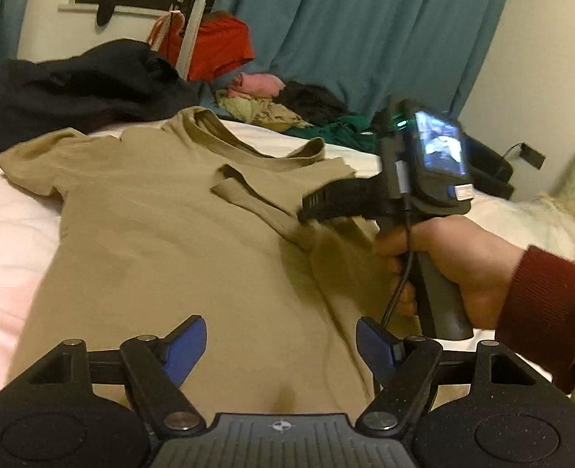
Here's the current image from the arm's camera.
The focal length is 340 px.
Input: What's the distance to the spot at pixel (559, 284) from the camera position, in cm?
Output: 17.0
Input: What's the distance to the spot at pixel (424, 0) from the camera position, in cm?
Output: 145.5
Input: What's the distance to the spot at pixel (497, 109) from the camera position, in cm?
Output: 165.8
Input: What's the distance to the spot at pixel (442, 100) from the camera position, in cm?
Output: 187.5
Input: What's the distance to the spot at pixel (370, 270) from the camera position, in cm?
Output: 35.1
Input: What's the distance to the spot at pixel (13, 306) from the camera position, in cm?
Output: 17.4
